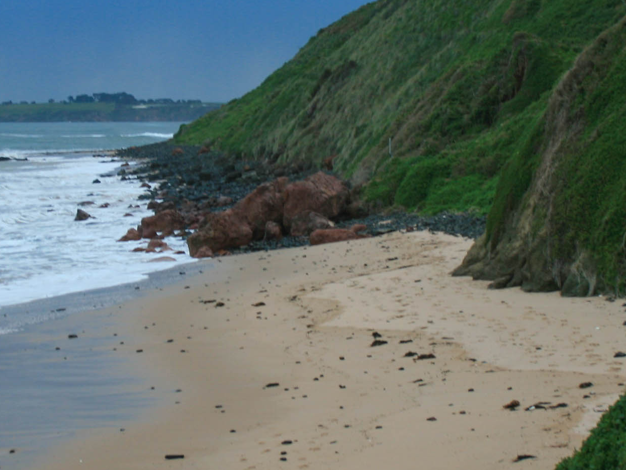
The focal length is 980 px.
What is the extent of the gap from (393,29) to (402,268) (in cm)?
4001

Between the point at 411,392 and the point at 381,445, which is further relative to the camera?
the point at 411,392

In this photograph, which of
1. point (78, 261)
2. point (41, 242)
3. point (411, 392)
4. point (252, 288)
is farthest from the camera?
point (41, 242)

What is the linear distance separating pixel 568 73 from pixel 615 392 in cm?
940

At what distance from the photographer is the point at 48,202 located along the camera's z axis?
3998cm

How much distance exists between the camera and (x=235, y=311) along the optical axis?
600 inches

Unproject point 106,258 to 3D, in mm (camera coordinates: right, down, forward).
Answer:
(-4916, 554, 23025)

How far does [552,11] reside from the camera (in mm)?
40399

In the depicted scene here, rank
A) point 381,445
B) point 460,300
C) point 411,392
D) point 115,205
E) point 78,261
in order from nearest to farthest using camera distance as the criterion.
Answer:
point 381,445 → point 411,392 → point 460,300 → point 78,261 → point 115,205

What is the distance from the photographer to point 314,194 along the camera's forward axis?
2763 centimetres

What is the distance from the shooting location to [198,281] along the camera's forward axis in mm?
18874

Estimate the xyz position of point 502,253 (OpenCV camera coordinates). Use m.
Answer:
(3.01, 0.30, 15.88)

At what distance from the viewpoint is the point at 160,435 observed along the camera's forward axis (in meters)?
8.94

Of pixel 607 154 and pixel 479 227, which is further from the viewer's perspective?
pixel 479 227

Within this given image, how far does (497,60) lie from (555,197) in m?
21.1

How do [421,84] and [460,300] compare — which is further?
[421,84]

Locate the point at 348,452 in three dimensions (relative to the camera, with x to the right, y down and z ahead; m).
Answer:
(0.29, 1.78, 8.09)

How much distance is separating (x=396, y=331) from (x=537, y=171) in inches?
202

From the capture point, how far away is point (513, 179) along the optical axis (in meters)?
16.9

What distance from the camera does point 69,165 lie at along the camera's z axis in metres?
72.0

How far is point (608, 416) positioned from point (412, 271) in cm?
1281

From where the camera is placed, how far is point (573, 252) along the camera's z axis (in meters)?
14.6

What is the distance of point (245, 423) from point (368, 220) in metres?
18.8
